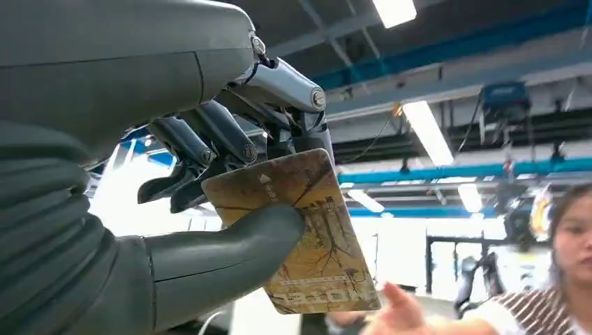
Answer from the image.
Q1. What's the depth of the surface at (254, 316) in this frame? Give it in millimeters.
A1. 618 mm

